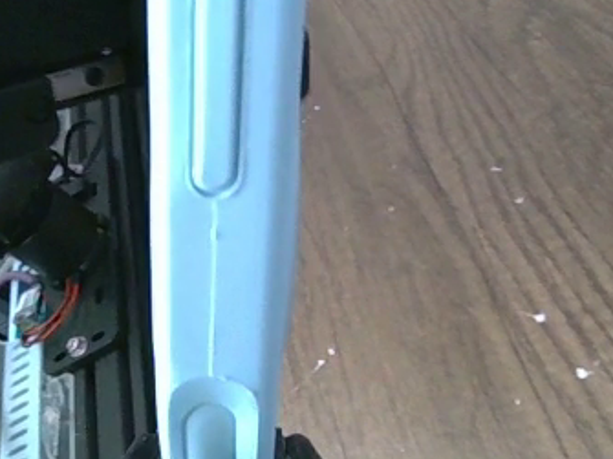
Which has more distance from the camera: the spot at pixel (x=377, y=227) or the spot at pixel (x=46, y=132)?
Answer: the spot at pixel (x=377, y=227)
If you stretched a string from the spot at pixel (x=249, y=414) straight to the spot at pixel (x=81, y=337), how long would it be? Answer in centimetres.
Answer: around 44.9 centimetres
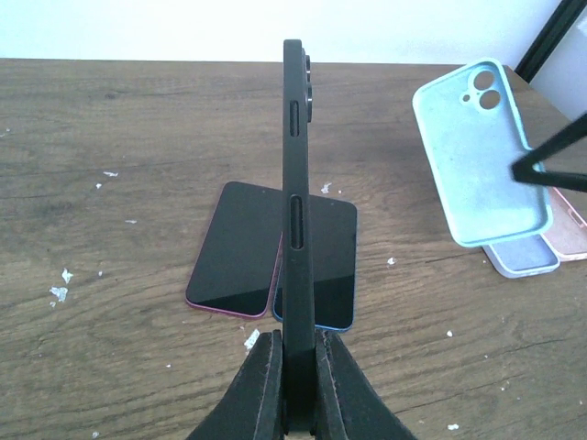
Which has more distance from the camera: the spot at pixel (x=502, y=119) or the spot at pixel (x=61, y=106)?
Answer: the spot at pixel (x=61, y=106)
If you stretched a string from the spot at pixel (x=61, y=106) straight to the spot at pixel (x=358, y=21), how long would it be? Answer in centimetres.
Answer: around 44.8 centimetres
